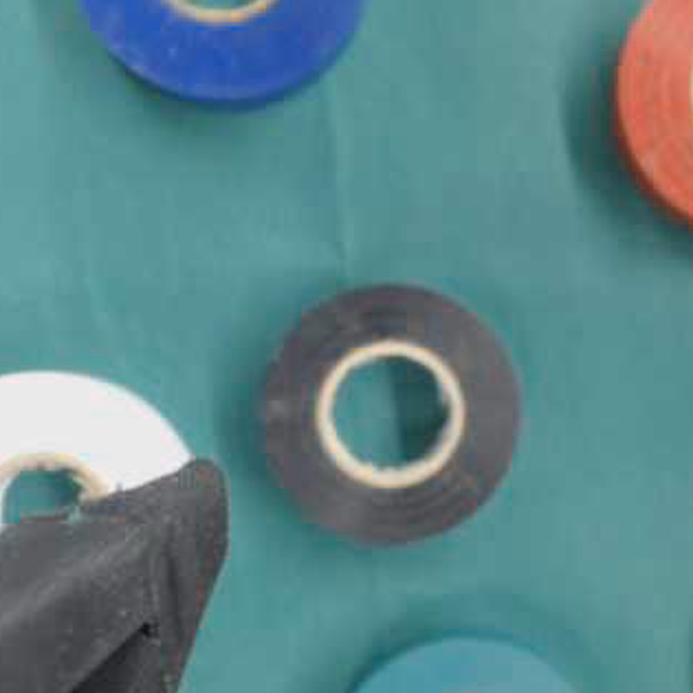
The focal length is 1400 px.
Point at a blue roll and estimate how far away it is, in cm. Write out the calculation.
Pixel: (245, 56)
Edge pixels: (86, 15), (359, 15)
Apparent size = 359 − 86 = 273 px
Real size ≈ 6.9 cm
Distance = focal length × real size ÷ apparent size = 1400 × 6.9 ÷ 273 = 35.4 cm
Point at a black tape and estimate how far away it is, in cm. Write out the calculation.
Pixel: (386, 311)
Edge pixels: (270, 375), (512, 455)
Apparent size = √((512 − 270)² + (455 − 375)²) = 255 px
Real size ≈ 6.6 cm
Distance = focal length × real size ÷ apparent size = 1400 × 6.6 ÷ 255 = 36.2 cm
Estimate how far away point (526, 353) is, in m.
0.383
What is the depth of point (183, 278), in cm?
37.6
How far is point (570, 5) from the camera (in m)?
0.380
